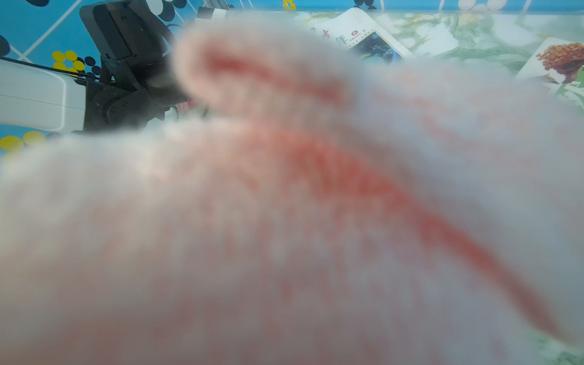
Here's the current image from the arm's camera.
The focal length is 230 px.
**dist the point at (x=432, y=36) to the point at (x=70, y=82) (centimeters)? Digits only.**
47.9

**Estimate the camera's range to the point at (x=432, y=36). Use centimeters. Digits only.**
35.0

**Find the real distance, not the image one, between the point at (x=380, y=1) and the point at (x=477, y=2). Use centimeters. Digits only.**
15.7

